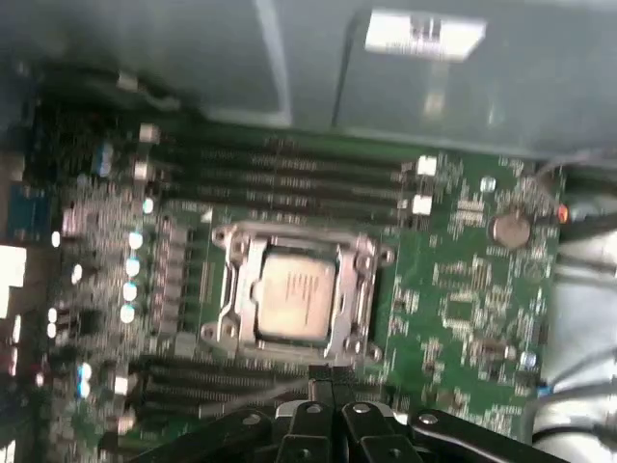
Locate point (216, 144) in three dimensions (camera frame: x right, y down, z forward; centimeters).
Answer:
(-5.3, -5.3, 21.8)

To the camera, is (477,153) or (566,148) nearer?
(566,148)

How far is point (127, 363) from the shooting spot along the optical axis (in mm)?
201

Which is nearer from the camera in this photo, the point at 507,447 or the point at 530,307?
the point at 507,447

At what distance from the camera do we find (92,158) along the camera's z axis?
21.9 cm

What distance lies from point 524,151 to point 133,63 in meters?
0.20

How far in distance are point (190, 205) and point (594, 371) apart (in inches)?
10.29

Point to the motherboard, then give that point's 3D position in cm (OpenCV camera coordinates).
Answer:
[464, 289], at (8.9, 3.1, 21.7)

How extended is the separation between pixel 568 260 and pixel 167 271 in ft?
0.78

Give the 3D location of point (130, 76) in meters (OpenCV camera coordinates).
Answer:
(-0.082, -0.073, 0.173)

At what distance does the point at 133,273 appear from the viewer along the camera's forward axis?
21.2 cm

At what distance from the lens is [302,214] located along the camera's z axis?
0.22 meters

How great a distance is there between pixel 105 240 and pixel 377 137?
0.545 feet

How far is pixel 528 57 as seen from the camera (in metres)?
0.11

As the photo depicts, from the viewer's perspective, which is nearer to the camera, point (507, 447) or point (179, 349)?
point (507, 447)

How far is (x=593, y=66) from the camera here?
0.361ft

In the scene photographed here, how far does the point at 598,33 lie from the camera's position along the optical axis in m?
0.09

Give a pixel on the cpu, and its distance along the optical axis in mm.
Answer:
[295, 299], 210 mm

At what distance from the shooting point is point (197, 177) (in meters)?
0.22
